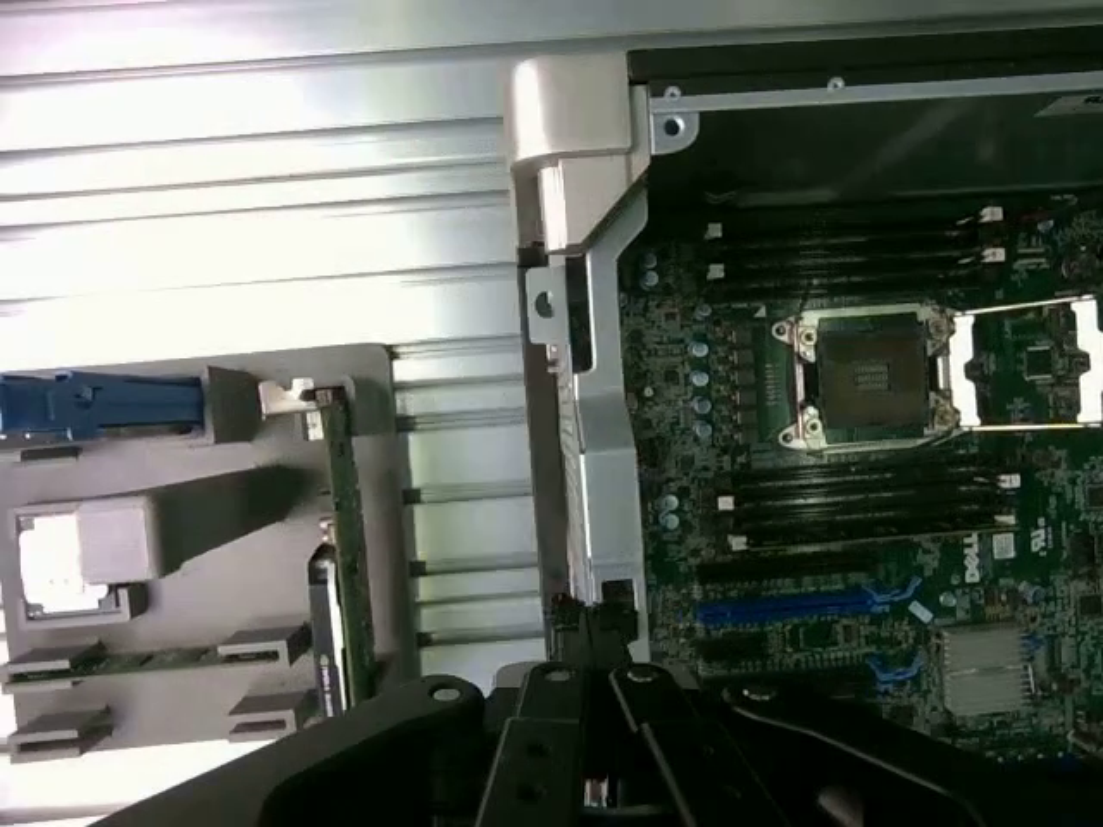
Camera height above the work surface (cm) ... 37
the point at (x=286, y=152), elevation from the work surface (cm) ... 0
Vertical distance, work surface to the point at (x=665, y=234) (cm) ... 2
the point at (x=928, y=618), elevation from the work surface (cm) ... 2
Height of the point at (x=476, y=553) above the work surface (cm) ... 0
